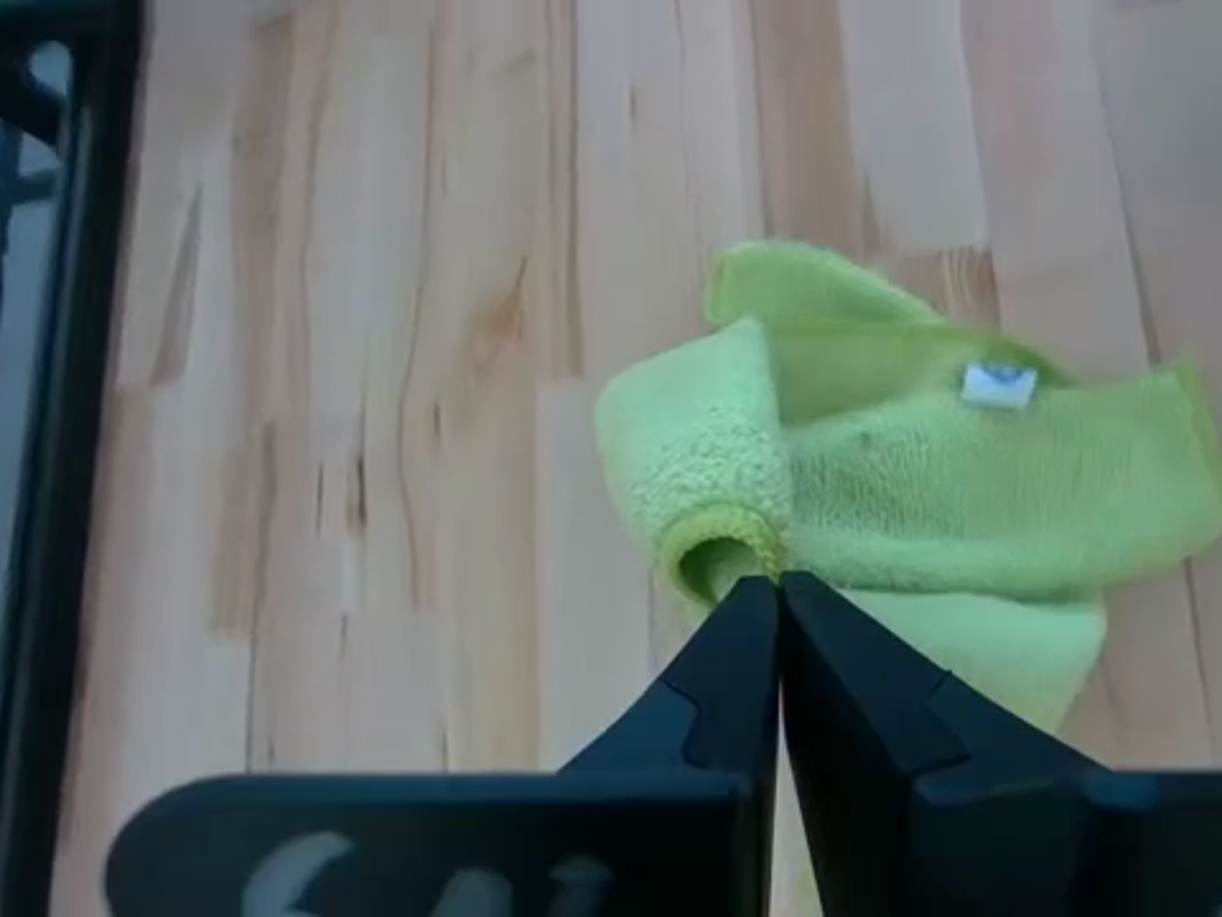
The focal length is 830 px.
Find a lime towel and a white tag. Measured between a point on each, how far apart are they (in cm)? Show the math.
Lime towel: at (1039, 485), depth ≈ 23.9 cm
White tag: at (1001, 385), depth ≈ 24.6 cm
Offset across the image ≈ 3.1 cm
Depth offset = 24.6 - 23.9 = 0.7 cm
Straight-line distance = sqrt(offset across the image^2 + depth offset^2) = sqrt(3.1^2 + 0.7^2) = 3.2 cm
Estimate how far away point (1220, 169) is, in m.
0.27
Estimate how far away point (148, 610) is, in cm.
35.8
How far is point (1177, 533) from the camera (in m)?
0.24
